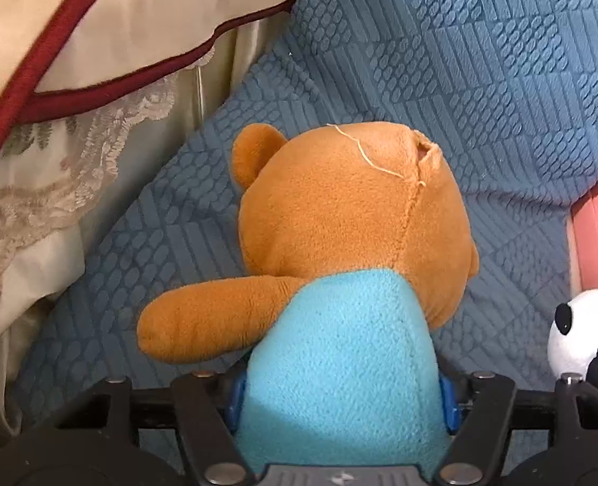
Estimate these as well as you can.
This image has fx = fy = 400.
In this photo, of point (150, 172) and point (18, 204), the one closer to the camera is point (18, 204).
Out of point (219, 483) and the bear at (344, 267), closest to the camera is point (219, 483).
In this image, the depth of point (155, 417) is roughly 9.0 centimeters.
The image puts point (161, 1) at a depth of 18.5 centimeters.
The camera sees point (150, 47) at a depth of 19.6 centimeters.
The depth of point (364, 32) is 30.7 centimeters.
